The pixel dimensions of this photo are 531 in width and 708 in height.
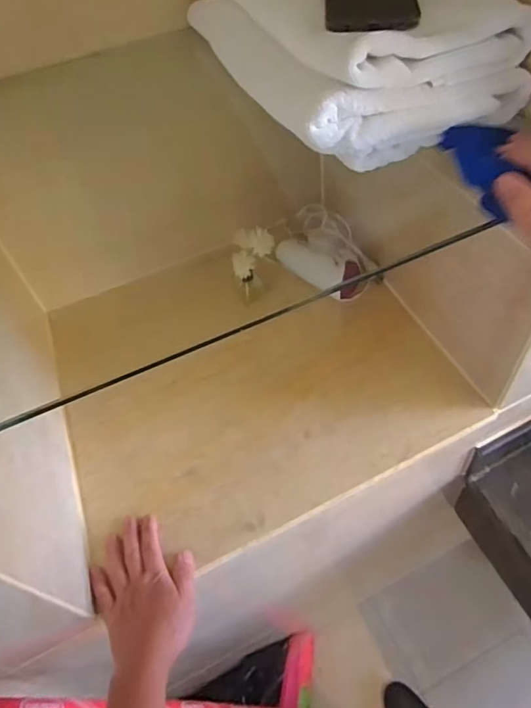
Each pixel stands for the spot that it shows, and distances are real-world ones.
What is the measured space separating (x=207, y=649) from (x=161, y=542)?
2.083 ft

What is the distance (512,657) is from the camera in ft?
4.529

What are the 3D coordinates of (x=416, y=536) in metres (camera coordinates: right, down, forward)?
(0.427, 0.496, 1.482)

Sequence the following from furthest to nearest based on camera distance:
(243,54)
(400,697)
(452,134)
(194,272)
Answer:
1. (400,697)
2. (194,272)
3. (243,54)
4. (452,134)

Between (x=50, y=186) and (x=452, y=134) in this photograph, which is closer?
(x=452, y=134)

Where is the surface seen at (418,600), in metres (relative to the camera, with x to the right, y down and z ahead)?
(0.418, 0.654, 1.465)

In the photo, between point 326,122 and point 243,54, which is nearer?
point 326,122

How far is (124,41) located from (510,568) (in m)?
1.081

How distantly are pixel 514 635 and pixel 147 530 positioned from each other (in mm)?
1158

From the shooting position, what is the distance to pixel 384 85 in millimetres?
374

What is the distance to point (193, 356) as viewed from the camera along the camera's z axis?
0.806 metres

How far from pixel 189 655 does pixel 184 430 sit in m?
0.642

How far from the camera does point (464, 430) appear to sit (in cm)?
72.7

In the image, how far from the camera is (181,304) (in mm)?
974

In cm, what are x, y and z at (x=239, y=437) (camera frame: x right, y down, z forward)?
(-3.8, 11.6, 76.1)

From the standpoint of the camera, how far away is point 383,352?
2.630 ft

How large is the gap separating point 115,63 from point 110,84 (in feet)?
0.098

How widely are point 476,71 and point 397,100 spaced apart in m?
0.078

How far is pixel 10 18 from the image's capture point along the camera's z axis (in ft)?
1.857

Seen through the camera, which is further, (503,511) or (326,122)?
(503,511)

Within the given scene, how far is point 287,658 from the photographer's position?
1.312m

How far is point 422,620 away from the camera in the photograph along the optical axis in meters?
1.454

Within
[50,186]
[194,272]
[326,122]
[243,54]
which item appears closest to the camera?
[326,122]
